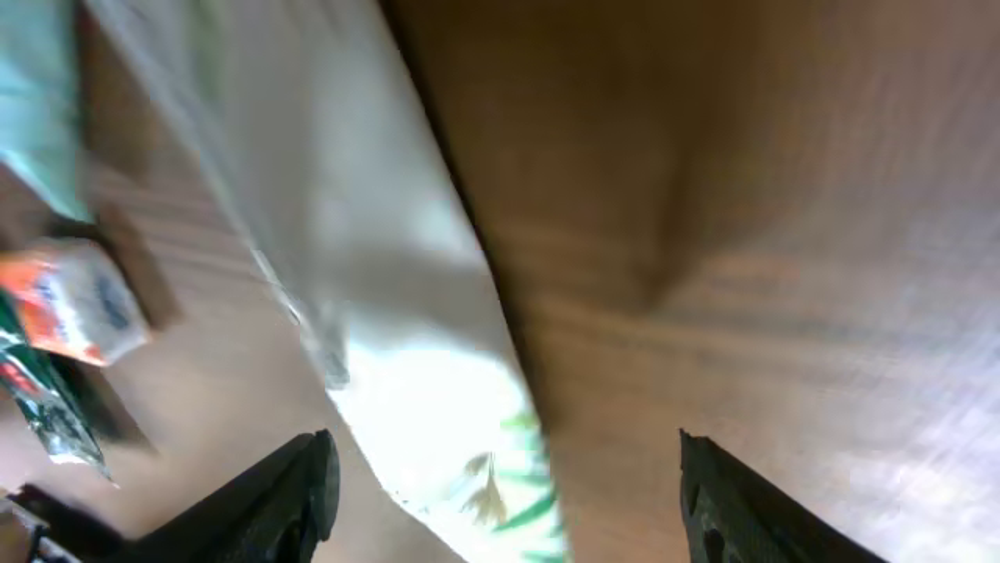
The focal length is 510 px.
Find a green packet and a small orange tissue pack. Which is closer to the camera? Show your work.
Green packet: at (33, 382), depth: about 31.9 cm
Small orange tissue pack: at (64, 286), depth: about 21.4 cm
Compare the depths: 21.4 < 31.9
Closer: small orange tissue pack
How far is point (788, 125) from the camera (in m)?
0.091
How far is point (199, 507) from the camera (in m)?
0.066
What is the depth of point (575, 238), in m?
0.120
